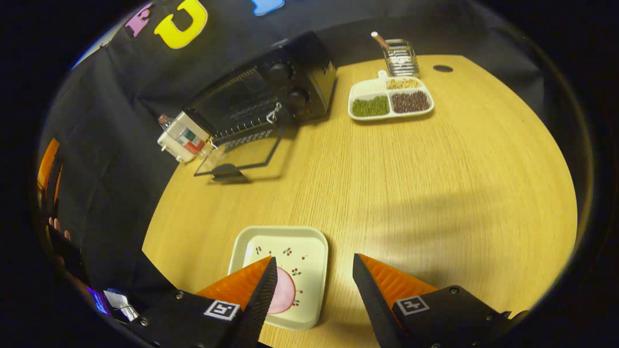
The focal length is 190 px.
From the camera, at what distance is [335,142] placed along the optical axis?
0.29 metres

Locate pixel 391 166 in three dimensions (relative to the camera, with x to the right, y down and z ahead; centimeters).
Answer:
(10.3, -1.2, 21.7)

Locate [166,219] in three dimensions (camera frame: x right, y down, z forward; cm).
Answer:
(-43.1, 14.9, 42.0)

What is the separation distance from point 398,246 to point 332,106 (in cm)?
32.4

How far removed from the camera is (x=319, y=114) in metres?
0.33

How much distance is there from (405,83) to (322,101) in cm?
17.3

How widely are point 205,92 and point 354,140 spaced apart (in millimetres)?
317

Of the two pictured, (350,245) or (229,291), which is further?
(350,245)

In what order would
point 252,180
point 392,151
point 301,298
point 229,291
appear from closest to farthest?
point 229,291
point 301,298
point 392,151
point 252,180

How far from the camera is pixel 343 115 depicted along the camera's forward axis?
0.33 m

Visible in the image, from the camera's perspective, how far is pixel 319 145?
0.30 m

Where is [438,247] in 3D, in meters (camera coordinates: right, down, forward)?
(0.122, 0.077, 0.132)

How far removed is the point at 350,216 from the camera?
20.1 centimetres

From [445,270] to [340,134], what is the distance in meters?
0.26

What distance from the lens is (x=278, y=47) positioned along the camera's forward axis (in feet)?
0.69

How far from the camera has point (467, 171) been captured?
159 millimetres

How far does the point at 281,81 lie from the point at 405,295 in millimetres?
330

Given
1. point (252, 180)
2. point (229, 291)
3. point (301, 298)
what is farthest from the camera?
point (252, 180)

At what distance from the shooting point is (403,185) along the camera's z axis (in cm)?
19.3

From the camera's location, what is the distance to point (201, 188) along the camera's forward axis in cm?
40.3

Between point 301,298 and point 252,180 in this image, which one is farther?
point 252,180

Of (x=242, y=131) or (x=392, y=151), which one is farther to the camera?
(x=242, y=131)

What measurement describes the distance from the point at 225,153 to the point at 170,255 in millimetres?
311
